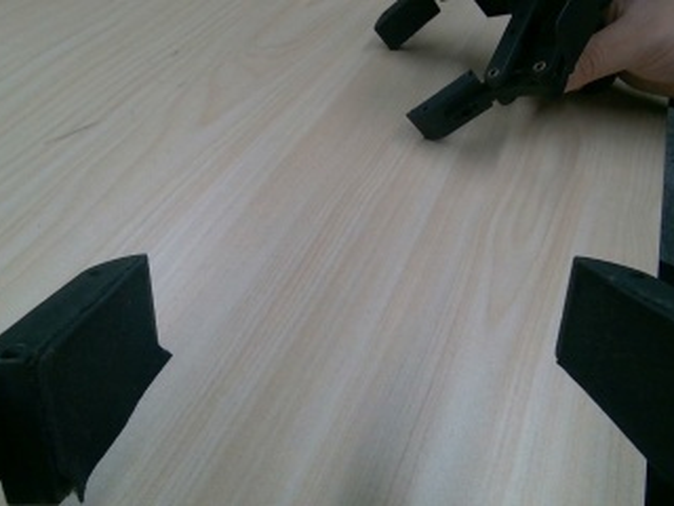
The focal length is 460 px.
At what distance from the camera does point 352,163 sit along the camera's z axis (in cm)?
24.9

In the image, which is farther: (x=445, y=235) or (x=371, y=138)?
(x=371, y=138)

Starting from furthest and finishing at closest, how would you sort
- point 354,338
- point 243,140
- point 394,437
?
point 243,140
point 354,338
point 394,437

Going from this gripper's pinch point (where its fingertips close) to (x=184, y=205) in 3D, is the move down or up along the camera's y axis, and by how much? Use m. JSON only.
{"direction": "up", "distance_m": 0.031}

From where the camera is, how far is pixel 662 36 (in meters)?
0.237

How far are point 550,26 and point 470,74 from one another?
0.041 meters

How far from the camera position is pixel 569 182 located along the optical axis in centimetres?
25.8

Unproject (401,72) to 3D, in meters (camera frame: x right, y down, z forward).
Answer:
(0.043, -0.120, 0.307)

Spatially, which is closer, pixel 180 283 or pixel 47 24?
pixel 180 283

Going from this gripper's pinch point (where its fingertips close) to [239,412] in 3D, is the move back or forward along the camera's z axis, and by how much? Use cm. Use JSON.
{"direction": "forward", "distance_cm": 5.0}

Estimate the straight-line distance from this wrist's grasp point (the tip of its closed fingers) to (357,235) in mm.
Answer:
107

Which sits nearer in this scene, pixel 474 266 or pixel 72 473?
pixel 72 473

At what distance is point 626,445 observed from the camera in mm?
173

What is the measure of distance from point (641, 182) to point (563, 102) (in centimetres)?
7.5

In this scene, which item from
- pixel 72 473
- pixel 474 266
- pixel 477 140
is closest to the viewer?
pixel 72 473

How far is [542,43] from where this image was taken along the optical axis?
8.85 inches

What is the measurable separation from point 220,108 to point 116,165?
0.069 metres

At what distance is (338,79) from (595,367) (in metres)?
0.252

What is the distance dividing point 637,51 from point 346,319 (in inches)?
8.08

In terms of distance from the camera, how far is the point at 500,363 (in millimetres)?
187

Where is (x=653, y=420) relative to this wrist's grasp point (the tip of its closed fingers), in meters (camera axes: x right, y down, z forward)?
(0.046, 0.019, -0.039)

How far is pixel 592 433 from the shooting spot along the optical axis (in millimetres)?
174

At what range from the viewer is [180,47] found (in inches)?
11.82

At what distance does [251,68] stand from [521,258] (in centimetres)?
20.1

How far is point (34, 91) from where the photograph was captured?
0.849 ft

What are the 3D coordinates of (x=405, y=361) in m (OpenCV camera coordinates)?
(0.027, 0.043, 0.183)

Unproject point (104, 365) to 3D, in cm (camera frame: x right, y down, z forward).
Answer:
(-3.8, 1.8, 7.3)
